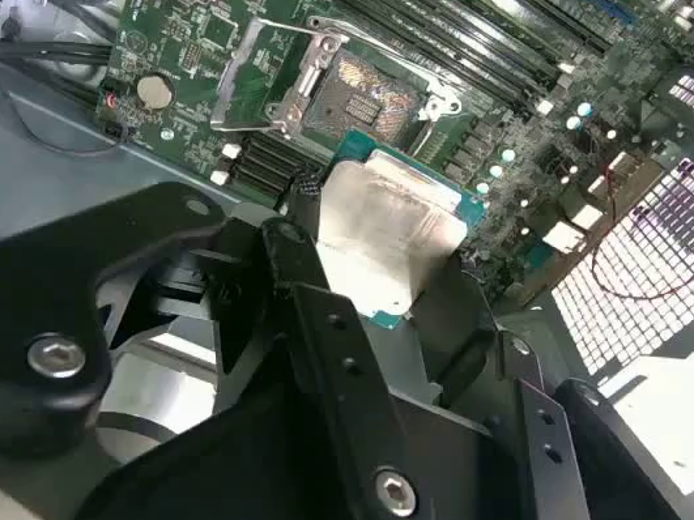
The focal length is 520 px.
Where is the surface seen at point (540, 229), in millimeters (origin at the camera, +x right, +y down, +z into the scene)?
(125, -20, 337)

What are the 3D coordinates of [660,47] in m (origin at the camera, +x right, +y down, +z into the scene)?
(0.174, -0.118, 0.287)

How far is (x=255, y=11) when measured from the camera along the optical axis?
0.929ft

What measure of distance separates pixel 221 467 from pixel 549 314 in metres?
0.307

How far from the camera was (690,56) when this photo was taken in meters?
0.259

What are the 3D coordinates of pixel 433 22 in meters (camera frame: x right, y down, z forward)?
(0.047, -0.129, 0.283)

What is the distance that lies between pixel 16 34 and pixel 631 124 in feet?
1.222

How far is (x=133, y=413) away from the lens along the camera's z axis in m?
0.374

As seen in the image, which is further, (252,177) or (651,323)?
(252,177)

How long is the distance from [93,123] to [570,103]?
291mm

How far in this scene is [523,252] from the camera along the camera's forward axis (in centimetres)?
36.8

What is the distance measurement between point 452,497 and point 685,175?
28.2cm

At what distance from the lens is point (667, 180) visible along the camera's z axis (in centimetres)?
29.3

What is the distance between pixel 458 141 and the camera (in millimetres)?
323

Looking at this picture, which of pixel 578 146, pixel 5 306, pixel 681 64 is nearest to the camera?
pixel 5 306

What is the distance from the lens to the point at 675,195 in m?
0.283

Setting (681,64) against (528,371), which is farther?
(681,64)

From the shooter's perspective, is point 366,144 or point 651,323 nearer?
point 366,144

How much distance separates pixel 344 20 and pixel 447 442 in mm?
259

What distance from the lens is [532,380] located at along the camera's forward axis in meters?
0.108

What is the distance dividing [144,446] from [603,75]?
38.1 centimetres

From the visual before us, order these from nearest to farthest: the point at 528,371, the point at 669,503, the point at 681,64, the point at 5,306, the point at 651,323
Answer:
the point at 5,306, the point at 669,503, the point at 528,371, the point at 651,323, the point at 681,64

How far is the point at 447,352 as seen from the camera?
0.421ft
